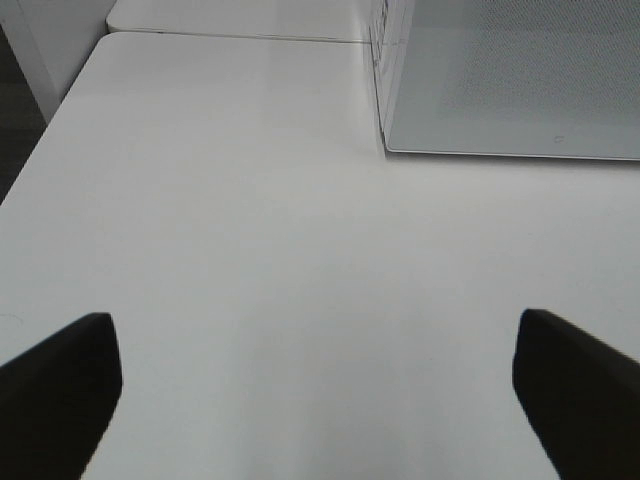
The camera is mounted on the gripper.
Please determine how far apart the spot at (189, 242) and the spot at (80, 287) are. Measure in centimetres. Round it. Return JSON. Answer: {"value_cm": 9}
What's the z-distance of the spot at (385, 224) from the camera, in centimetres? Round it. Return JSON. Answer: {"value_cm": 46}
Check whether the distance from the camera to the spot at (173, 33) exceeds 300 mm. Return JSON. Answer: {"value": true}
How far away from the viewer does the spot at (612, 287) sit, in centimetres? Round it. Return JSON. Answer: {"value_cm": 42}
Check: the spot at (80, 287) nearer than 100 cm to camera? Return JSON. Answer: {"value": true}
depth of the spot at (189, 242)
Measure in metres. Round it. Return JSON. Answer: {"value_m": 0.44}
